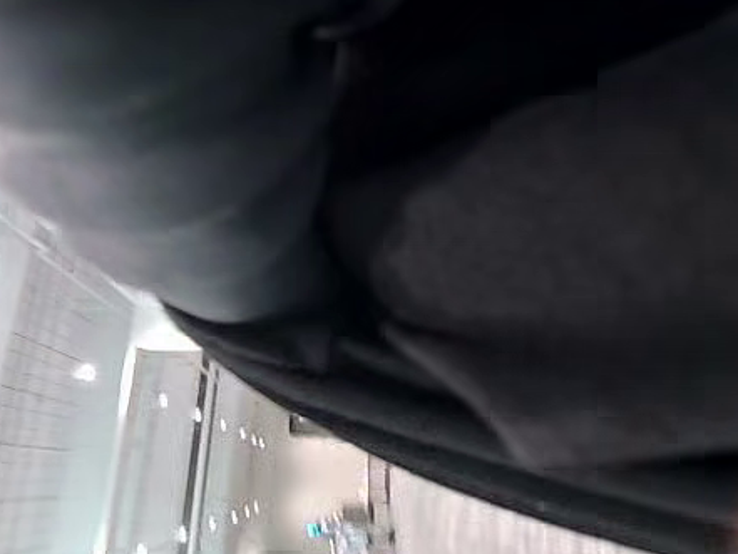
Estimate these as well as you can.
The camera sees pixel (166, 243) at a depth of 10.2 centimeters.
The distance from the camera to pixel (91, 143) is 9.1 centimeters.
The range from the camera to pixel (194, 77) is 9.1 centimeters.
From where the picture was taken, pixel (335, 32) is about 10.3 centimeters away.
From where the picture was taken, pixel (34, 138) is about 9.0 centimeters away.
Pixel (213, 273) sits 9.7 centimeters from the camera.
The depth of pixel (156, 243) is 10.1 centimeters.
